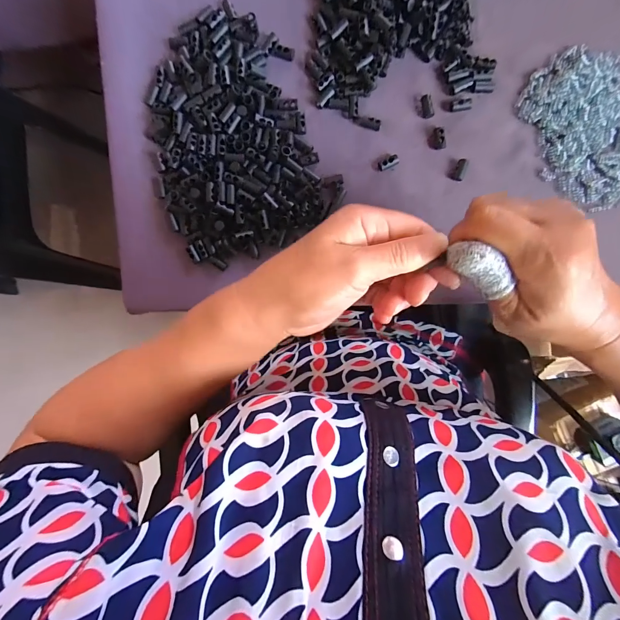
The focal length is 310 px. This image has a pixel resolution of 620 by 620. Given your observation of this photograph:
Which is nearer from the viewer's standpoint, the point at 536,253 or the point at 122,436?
the point at 536,253

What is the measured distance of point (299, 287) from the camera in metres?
0.173

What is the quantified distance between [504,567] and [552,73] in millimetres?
381

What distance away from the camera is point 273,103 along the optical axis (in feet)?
0.958

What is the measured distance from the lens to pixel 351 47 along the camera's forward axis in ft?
0.915

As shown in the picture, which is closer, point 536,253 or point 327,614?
point 327,614

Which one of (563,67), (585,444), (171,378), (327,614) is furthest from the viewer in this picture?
(585,444)

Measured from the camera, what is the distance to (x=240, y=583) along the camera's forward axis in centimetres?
13.9

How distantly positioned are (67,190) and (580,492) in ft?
2.955

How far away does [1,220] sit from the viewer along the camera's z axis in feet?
1.875

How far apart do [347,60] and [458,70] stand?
10.1cm

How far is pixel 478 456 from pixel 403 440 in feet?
0.146

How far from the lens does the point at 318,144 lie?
0.977 ft

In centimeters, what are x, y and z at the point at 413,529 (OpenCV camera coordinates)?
(5.3, 11.3, 16.2)

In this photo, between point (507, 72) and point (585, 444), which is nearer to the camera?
point (507, 72)

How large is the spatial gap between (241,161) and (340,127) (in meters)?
0.098

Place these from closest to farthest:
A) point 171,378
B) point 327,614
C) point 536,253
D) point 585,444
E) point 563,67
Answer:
1. point 327,614
2. point 536,253
3. point 171,378
4. point 563,67
5. point 585,444

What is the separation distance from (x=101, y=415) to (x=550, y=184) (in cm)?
42.7

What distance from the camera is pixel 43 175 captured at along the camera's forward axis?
0.616 meters

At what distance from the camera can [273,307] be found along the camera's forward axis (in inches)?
7.04

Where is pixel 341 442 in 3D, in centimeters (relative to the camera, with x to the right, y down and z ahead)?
(1.8, 7.7, 18.2)

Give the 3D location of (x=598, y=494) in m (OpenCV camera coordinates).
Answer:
(0.168, 0.107, 0.182)

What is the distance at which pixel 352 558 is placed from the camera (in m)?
0.152
